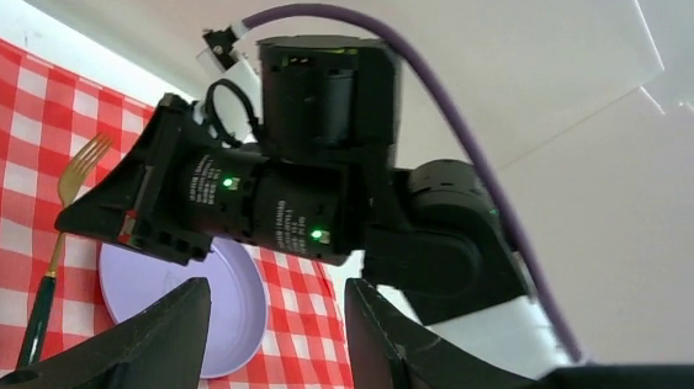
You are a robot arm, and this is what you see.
Looking at the plate near 133,278, you'd find the gripper off to the right in this shot.
The way the fork near 90,155 must go, vertically in the frame, to land at the plate near 133,278 is down.
From the jaws, the fork near 90,155 is off to the left as seen in the photo.
